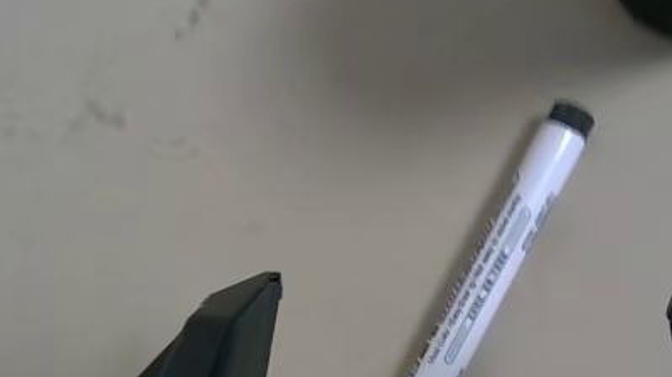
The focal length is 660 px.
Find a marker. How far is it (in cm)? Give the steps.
Location: (554, 152)
Endpoints: (461, 276), (503, 298)
Size in pixels = sqrt((503 - 461)^2 + (298 - 276)^2) = 47 px
Actual size ≈ 1.3 cm
Distance = focal length * actual size / size in pixels = 660 * 1.3 / 47 = 18.3 cm
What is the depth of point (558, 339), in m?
0.19
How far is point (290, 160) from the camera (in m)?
0.21
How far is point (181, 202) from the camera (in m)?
0.21
